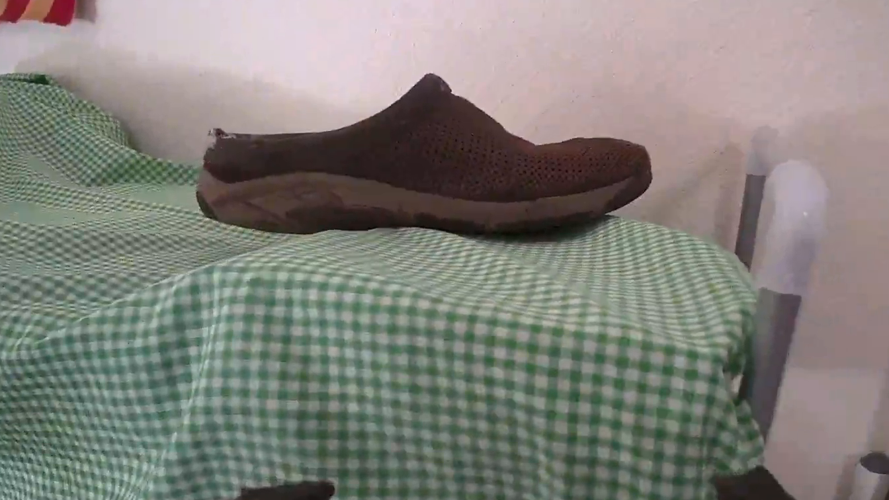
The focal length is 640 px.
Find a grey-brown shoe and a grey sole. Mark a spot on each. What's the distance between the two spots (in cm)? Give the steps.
Grey-brown shoe: pixel (431, 160), depth ≈ 33.7 cm
Grey sole: pixel (301, 201), depth ≈ 33.4 cm
Gap across the image ≈ 7.1 cm
Depth gap = 33.7 − 33.4 = 0.3 cm
Total distance = √(gap across the image² + depth gap²) = √(7.1² + 0.3²) = 7.1 cm
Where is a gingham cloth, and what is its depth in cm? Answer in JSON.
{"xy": [8, 301], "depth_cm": 25.2}
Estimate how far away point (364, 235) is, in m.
0.320
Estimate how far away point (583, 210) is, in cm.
35.0
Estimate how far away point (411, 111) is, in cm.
34.0
